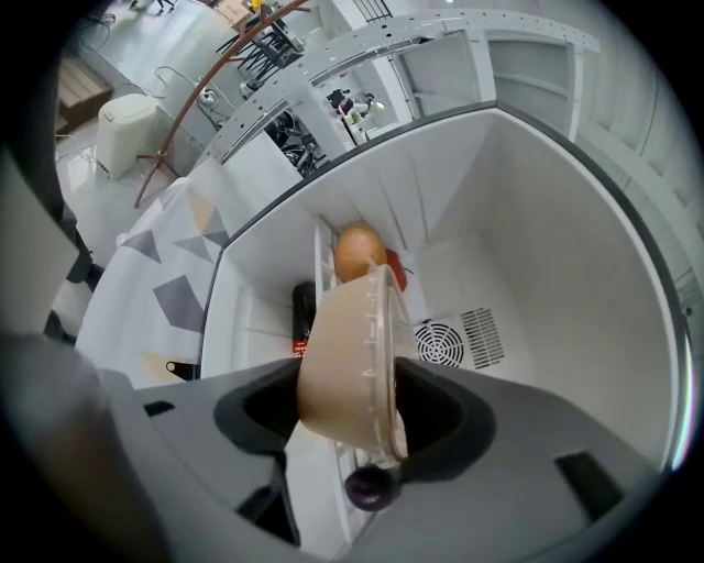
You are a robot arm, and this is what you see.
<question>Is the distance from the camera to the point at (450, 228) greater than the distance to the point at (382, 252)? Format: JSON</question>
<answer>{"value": true}</answer>
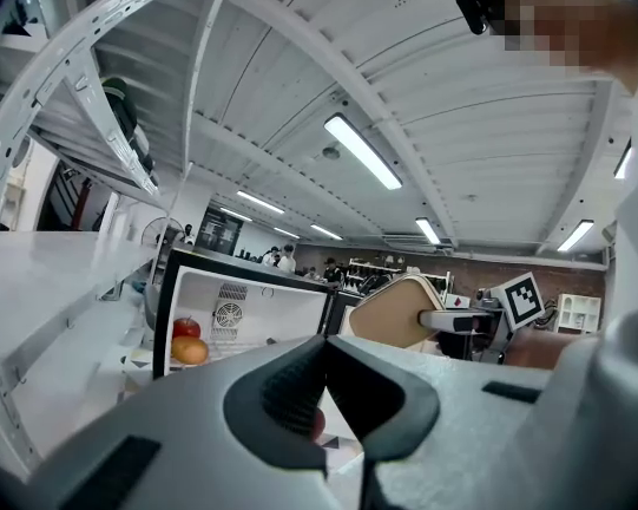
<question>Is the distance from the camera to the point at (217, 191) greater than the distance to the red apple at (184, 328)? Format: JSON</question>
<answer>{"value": true}</answer>
